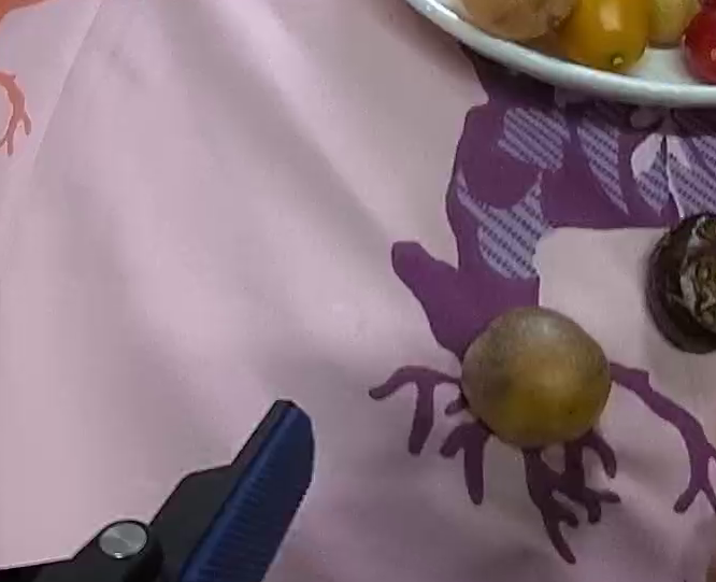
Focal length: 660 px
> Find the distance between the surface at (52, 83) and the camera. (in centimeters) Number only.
26.8
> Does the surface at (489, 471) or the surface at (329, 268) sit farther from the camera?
surface at (329, 268)
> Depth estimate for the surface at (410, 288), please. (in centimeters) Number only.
21.2
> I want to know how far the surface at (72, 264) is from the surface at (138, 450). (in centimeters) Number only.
7.4
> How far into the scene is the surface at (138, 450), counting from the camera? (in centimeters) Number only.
20.4
